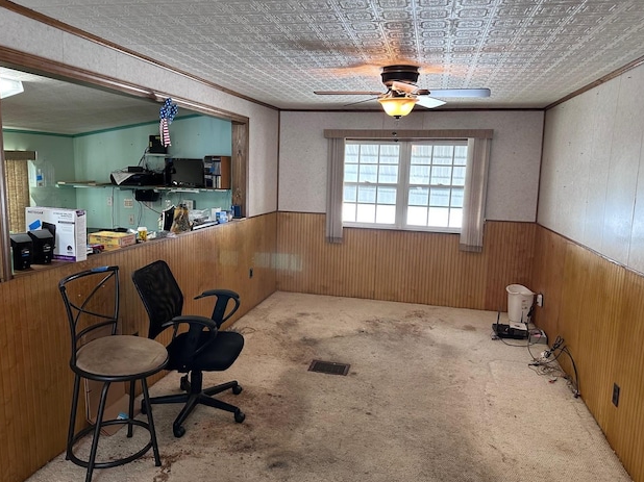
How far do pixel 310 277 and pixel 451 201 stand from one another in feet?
6.73

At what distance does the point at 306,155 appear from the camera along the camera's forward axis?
5953mm

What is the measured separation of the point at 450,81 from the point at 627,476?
3.09m

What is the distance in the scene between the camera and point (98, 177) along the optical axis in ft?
21.6

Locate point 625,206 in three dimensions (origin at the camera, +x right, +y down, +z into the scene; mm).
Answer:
(1899, -215, 2894)

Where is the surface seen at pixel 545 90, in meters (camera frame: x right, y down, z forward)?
(1.98, -1.34, 4.10)

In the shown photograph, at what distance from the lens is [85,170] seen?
21.9 feet

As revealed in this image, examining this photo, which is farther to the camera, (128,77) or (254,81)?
(254,81)

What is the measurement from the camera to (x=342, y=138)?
5761 millimetres

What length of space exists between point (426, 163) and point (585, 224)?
2293mm

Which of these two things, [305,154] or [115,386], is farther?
[305,154]

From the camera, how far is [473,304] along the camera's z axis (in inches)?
223

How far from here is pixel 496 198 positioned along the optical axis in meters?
5.47

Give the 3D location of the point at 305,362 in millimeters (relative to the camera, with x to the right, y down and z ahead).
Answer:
(-138, 1041, 3957)

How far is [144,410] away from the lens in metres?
3.13

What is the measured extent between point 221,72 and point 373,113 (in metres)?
2.48

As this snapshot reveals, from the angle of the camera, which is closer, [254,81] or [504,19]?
[504,19]

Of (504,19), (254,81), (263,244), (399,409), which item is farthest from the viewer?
(263,244)

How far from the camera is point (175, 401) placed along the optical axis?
307cm

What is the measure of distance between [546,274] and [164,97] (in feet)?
12.9

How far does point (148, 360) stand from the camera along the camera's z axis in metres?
2.40

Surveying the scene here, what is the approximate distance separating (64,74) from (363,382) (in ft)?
9.45

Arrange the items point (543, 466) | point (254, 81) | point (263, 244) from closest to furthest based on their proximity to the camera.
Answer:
1. point (543, 466)
2. point (254, 81)
3. point (263, 244)
